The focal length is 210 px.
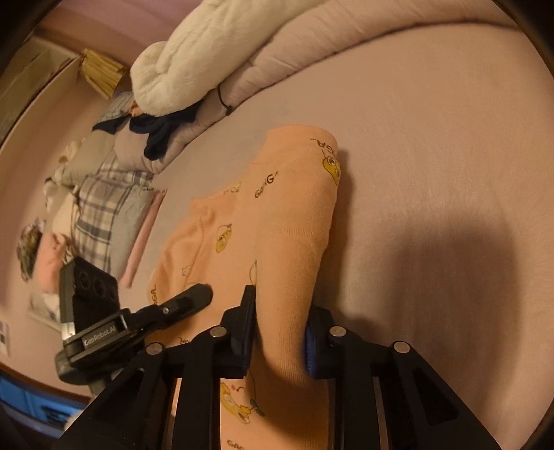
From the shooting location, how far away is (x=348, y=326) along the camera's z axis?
3.78 inches

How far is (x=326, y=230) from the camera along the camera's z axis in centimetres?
10.4

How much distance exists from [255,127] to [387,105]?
7.20 inches

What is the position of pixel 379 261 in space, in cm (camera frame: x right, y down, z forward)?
(5.1, 1.2, 9.7)

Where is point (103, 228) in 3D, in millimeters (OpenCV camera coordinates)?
(-575, -33, 533)

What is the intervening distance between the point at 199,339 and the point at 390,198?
0.113 meters

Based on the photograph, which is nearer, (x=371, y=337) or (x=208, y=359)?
(x=208, y=359)

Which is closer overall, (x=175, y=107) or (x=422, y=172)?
(x=422, y=172)

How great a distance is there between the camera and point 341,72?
7.18 inches

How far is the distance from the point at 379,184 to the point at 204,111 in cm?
43.1

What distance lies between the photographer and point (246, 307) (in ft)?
0.297

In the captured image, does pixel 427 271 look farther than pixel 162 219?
No

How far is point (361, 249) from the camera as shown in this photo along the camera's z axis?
106 mm

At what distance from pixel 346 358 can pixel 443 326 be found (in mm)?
49

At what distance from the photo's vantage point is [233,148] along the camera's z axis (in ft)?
0.916

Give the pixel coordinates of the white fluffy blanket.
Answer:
(194, 58)

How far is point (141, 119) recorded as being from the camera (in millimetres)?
405

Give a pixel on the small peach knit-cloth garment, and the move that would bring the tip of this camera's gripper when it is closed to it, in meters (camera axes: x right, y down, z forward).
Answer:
(277,225), offset (-0.001, -0.042, -0.029)

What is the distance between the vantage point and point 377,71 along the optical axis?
14.5cm
